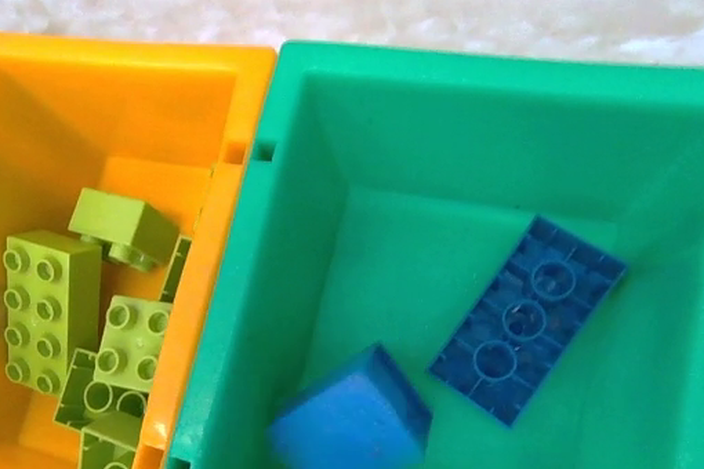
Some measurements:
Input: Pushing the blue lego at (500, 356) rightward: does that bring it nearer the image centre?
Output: No
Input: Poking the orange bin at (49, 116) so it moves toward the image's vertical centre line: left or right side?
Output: Left
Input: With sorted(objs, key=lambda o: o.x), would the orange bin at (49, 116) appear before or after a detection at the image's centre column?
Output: Before
